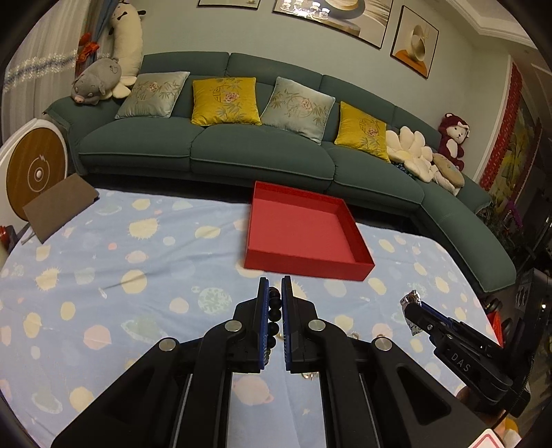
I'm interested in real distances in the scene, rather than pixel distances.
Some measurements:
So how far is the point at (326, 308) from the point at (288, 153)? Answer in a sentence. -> I get 80.9 centimeters.
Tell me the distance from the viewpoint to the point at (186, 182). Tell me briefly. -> 125.2 centimeters or so.
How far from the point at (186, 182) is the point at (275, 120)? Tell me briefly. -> Best guess: 67.9 centimeters.
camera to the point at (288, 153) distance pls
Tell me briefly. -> Depth: 97.1 centimeters.
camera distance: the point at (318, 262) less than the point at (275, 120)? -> yes
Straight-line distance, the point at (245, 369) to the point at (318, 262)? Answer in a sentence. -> That's roughly 30.4 centimeters.
